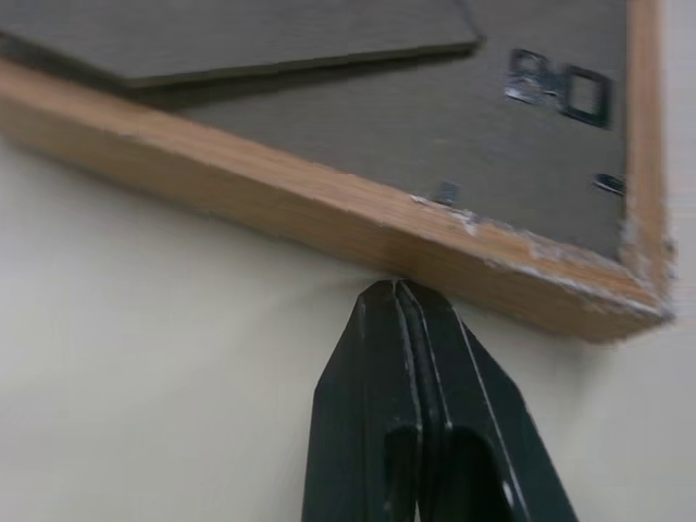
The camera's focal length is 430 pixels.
Tell me the distance from the camera to the surface at column 643, row 179. A rough figure will do. Spell it out. -> one hundred three millimetres
What's the depth to the surface at column 149, row 51? A rough figure will do. Spell it out. -> eighty-four millimetres
The surface at column 496, row 280 is it farther from camera than the surface at column 446, row 348? -> yep
How far back from the lens is the surface at column 508, row 137? A rough figure will do. Spell it out. -> one hundred four millimetres
Camera-to-surface at column 607, row 199 range? A rough figure will do. Spell it out. -> ninety-eight millimetres
